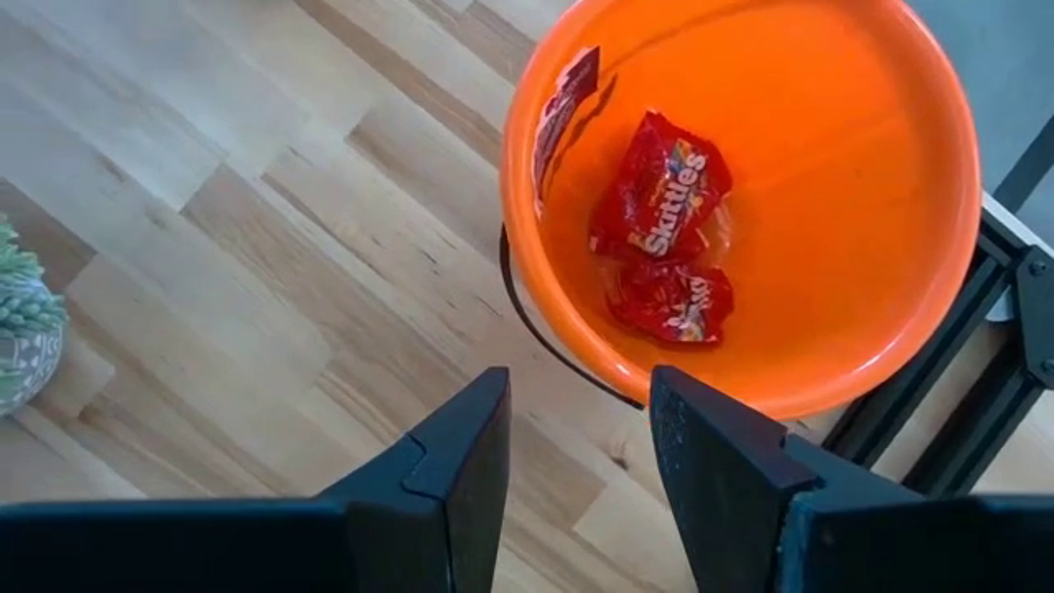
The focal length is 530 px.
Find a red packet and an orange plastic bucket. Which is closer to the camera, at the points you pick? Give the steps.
Red packet: pixel (671, 186), depth ≈ 28.8 cm
Orange plastic bucket: pixel (807, 81), depth ≈ 22.1 cm
Compare the depths: 22.1 < 28.8
Answer: orange plastic bucket
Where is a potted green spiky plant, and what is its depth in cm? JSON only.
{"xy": [35, 318], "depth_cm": 23.3}
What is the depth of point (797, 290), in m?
0.251
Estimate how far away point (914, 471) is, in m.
0.318
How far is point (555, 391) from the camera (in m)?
0.311
